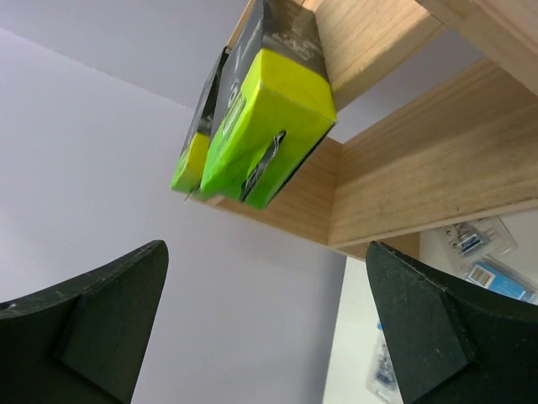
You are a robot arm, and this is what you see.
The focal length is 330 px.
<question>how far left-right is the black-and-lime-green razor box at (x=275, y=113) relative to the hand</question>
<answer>Right by 0.008 m.</answer>
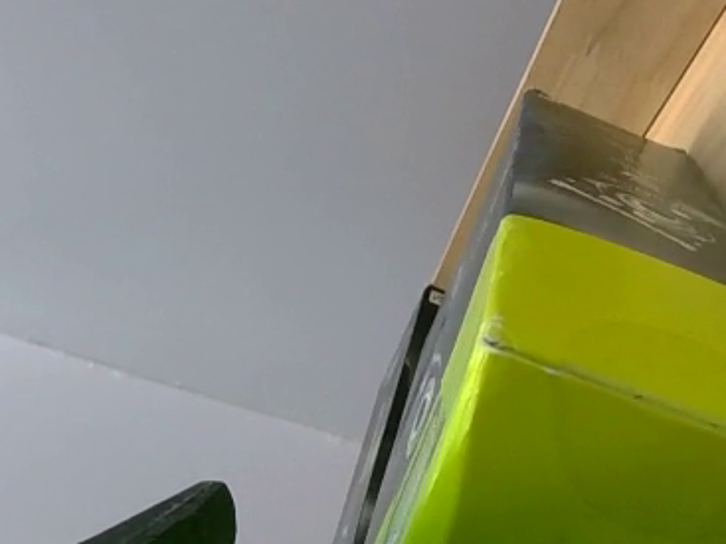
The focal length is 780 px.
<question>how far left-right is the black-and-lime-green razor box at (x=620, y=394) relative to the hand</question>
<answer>Right by 0.018 m.</answer>
